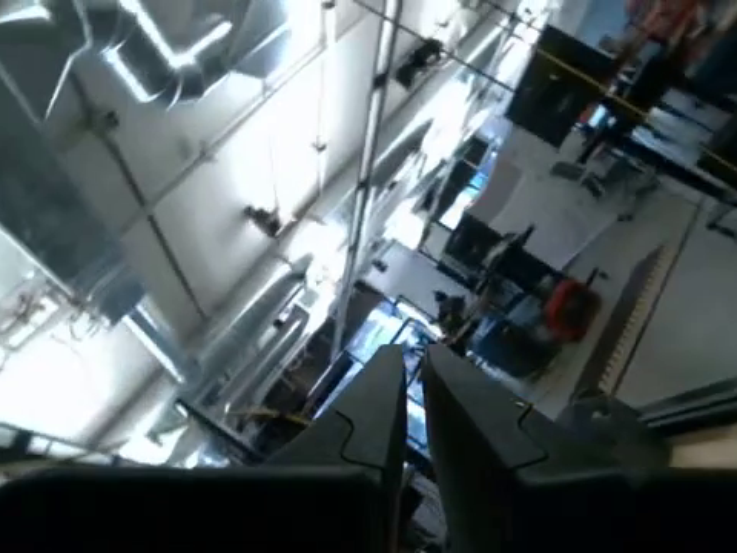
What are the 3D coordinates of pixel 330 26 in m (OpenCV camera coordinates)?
(-0.247, -1.634, 3.270)

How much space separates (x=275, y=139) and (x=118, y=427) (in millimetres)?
2462

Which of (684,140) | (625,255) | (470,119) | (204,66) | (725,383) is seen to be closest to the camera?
(725,383)

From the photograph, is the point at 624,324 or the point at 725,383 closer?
the point at 725,383

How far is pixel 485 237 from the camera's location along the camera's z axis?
4.612 meters

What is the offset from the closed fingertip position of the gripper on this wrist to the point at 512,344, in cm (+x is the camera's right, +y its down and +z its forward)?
(130.2, 60.7, 445.6)

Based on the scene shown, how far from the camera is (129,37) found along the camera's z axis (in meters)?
2.004

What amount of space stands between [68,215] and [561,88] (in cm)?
279.4

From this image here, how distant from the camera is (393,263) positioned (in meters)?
4.864

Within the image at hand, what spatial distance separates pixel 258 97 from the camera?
10.328ft

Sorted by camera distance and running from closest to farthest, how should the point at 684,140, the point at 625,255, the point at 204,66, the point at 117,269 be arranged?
the point at 204,66, the point at 117,269, the point at 684,140, the point at 625,255

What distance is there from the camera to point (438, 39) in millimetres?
4132

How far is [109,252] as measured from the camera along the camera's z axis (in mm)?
2505

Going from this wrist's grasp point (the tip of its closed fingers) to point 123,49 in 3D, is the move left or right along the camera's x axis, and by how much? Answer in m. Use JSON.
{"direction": "left", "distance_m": 1.007}

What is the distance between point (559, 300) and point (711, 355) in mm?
1976

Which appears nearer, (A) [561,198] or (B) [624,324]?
(B) [624,324]

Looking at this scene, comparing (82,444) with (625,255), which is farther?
(625,255)

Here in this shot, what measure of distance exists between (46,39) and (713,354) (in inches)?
117.47

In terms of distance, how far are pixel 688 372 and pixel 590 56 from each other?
1.869 metres

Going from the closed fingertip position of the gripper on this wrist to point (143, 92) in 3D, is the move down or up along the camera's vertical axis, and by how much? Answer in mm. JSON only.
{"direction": "up", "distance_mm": 834}

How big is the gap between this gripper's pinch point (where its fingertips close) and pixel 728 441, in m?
0.493

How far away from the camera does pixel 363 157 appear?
448.0 cm

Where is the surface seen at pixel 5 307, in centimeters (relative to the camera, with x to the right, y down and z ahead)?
(-181.4, 15.7, 247.1)

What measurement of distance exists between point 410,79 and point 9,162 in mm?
3097

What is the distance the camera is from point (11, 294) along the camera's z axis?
244.9cm

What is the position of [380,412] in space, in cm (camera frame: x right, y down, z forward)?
(0.2, 2.0, 7.3)

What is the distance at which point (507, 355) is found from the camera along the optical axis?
4582mm
